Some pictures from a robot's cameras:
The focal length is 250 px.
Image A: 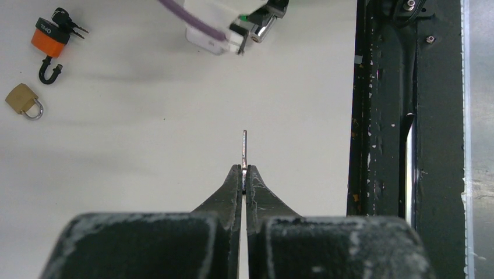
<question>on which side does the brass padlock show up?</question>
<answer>left</answer>
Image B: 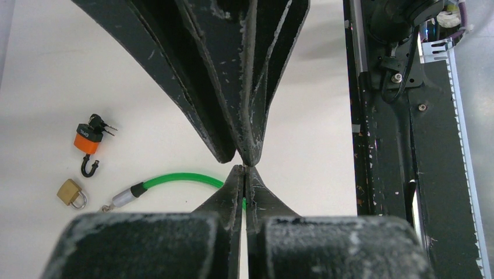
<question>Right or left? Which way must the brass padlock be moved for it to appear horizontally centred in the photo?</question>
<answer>right</answer>
